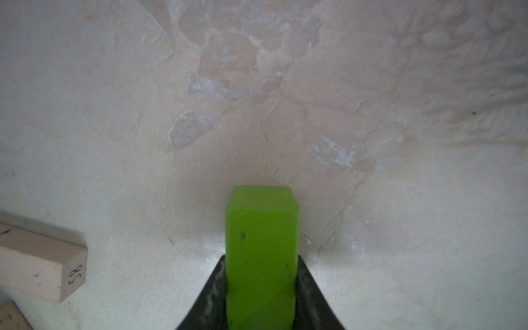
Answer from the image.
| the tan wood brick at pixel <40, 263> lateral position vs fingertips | left by 4.6 inches |
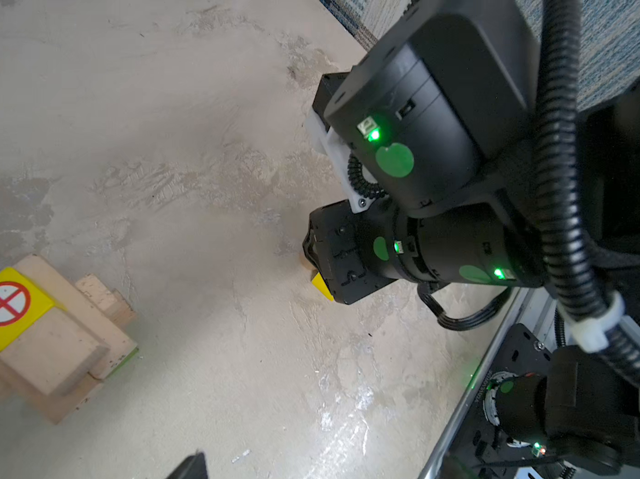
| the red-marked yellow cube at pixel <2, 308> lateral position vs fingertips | left by 6.1 inches |
